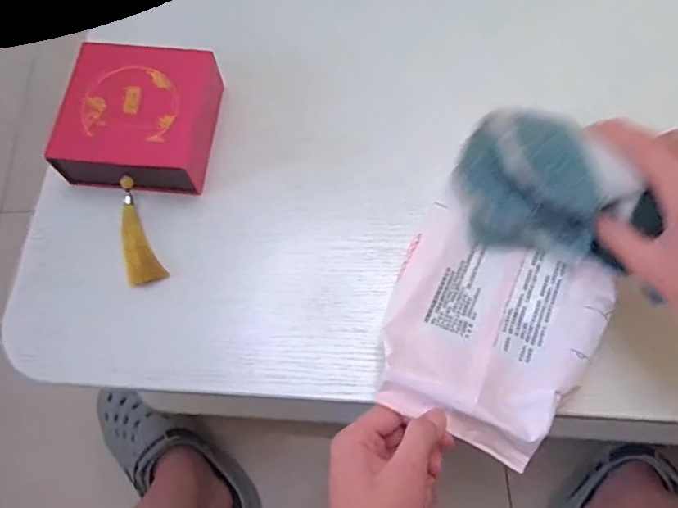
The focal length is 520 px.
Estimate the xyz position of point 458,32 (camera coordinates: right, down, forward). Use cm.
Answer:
(17.5, -32.6, 76.7)

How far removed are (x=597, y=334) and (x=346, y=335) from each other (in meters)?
0.175

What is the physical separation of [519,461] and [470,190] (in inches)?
7.32

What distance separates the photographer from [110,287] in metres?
0.417

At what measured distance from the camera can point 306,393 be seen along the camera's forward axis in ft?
1.265

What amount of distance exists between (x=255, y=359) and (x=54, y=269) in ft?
0.587

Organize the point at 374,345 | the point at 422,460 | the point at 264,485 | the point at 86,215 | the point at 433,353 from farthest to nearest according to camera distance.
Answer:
the point at 264,485
the point at 86,215
the point at 374,345
the point at 433,353
the point at 422,460

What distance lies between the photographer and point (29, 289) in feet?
1.347

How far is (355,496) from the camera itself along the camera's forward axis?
307 mm

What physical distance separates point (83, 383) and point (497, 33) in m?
0.683

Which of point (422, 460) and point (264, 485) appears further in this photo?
point (264, 485)

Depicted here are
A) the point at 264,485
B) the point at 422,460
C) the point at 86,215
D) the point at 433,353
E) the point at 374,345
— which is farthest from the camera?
the point at 264,485

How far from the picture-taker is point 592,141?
326mm

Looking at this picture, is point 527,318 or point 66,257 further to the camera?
point 66,257

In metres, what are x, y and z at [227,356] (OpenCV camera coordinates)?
(-0.087, 0.079, 0.404)

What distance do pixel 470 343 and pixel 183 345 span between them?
216 millimetres

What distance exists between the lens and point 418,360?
344 mm

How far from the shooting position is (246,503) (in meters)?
0.681

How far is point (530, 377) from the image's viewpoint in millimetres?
339

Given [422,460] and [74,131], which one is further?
[74,131]

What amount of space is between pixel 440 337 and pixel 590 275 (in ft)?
0.384

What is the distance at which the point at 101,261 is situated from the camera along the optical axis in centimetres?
42.3

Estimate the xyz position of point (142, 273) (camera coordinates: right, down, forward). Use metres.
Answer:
(-0.157, 0.015, 0.417)
